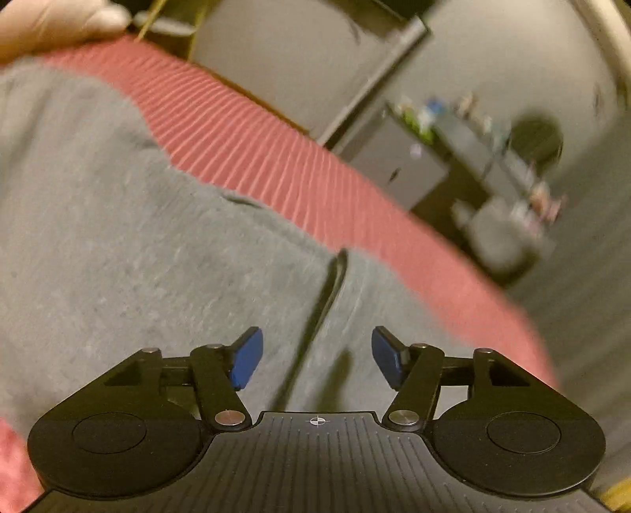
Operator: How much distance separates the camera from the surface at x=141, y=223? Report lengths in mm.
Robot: Its depth is about 164 millimeters.
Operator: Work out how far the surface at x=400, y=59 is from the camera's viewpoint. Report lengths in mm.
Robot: It's roughly 1113 millimeters from the lens.
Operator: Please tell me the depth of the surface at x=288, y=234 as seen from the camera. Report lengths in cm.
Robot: 23.2 centimeters, roughly.
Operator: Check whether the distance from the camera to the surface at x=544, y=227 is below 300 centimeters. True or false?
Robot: True
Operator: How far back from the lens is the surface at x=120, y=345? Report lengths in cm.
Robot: It's 12.0 centimeters away.
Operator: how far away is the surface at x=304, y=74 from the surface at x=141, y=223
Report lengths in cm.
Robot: They're about 167.1 centimeters apart.
